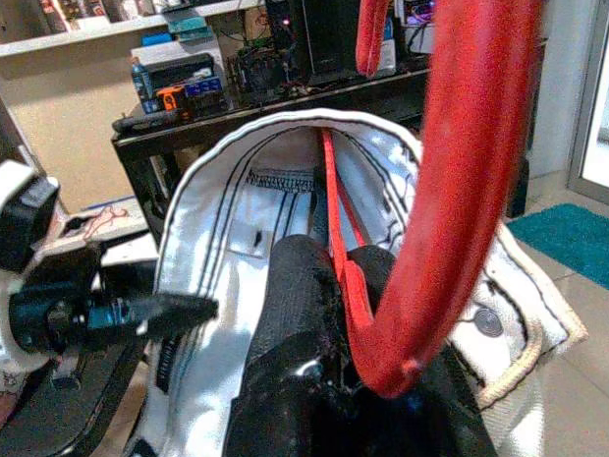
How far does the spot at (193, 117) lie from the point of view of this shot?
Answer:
115.9 cm
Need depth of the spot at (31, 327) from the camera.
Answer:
22.7 cm
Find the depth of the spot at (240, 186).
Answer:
18.5 cm
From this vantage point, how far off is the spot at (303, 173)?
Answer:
17.2 cm
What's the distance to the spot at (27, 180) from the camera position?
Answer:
22.6 cm
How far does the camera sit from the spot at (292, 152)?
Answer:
16.7 cm
